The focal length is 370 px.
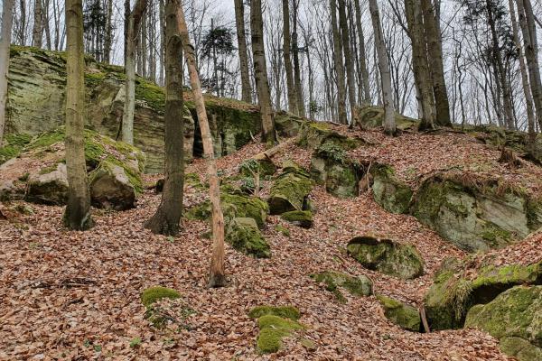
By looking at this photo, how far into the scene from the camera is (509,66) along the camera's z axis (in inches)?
1250

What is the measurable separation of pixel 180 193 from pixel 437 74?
13528mm

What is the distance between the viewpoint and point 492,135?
17125mm

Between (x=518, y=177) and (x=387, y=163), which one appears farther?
(x=387, y=163)

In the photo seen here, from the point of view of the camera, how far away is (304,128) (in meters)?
16.2

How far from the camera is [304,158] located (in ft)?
47.3

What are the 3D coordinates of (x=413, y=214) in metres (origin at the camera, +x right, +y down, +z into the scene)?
(4.45, 1.06, 11.49)

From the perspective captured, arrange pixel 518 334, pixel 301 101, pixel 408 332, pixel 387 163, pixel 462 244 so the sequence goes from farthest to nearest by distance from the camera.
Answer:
pixel 301 101, pixel 387 163, pixel 462 244, pixel 408 332, pixel 518 334

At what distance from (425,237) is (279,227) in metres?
4.36

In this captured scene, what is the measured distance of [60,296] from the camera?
5.30 meters

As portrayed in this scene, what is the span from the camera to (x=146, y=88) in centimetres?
1672

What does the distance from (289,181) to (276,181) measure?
45cm

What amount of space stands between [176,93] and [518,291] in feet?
23.8

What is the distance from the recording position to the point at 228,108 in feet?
61.1

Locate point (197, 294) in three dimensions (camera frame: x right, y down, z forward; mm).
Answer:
(-1187, 1842, 5918)

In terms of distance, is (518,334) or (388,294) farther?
(388,294)

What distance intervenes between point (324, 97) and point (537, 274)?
44.4 m

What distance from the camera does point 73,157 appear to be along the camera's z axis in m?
7.36

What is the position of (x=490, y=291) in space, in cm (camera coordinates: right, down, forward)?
(367, 185, 615)

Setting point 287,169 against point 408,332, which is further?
point 287,169

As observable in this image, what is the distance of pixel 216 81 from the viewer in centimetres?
3012

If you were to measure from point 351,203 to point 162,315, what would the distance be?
8424mm

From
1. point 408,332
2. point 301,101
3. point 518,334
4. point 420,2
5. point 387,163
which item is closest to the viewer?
point 518,334
